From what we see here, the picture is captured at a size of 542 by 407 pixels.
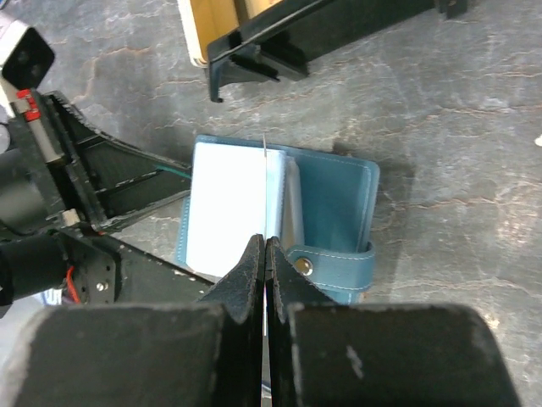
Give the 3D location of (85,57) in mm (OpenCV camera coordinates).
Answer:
(-183, -146, 326)

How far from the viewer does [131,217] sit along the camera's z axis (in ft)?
0.772

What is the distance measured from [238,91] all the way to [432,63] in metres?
0.130

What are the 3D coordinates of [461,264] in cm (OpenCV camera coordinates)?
(11.0, 3.4, 18.8)

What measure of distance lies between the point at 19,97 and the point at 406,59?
0.239 metres

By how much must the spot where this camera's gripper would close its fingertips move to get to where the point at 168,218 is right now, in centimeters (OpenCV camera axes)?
(-8.8, -0.5, 14.9)

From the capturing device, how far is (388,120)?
0.647 ft

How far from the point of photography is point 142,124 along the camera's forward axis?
29.8 cm

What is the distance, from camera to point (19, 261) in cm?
32.6

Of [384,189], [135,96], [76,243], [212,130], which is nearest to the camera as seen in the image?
[384,189]

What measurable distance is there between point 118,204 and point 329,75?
169mm

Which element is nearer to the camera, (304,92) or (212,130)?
(304,92)

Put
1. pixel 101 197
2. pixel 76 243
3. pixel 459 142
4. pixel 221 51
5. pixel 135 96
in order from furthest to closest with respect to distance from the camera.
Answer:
pixel 76 243
pixel 135 96
pixel 101 197
pixel 459 142
pixel 221 51

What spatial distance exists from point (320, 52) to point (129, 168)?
0.504 feet

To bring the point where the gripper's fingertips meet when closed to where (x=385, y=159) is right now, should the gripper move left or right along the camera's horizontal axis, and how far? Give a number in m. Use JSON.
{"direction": "right", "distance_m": 0.073}

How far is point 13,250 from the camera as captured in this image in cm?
32.6

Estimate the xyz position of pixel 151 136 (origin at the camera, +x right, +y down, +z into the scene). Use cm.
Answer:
(-10.6, -6.0, 29.5)

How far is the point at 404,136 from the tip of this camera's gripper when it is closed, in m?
0.109

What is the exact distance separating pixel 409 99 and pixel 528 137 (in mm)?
62

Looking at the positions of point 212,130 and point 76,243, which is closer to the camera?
point 212,130

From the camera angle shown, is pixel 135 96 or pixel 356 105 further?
pixel 135 96

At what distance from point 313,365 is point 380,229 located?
0.188 meters

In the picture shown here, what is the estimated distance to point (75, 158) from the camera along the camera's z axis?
22.0 cm

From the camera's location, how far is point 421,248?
0.649ft

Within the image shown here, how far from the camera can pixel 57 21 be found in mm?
340

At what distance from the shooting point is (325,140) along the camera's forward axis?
218mm

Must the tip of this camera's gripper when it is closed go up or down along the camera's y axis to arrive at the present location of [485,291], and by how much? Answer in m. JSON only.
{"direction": "down", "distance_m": 0.031}
